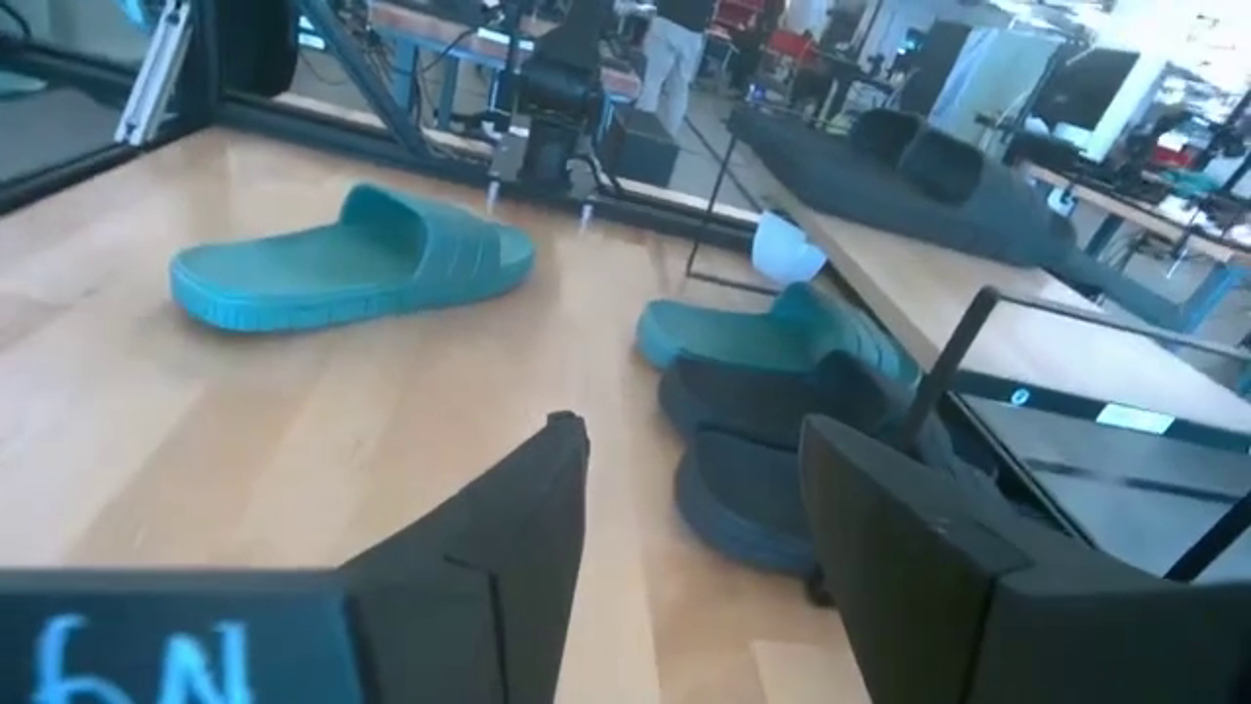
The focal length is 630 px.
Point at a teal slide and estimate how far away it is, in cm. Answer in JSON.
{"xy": [411, 255], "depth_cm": 46.0}
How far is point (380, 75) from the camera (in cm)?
68.7
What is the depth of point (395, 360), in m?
0.41
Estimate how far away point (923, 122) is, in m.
0.49
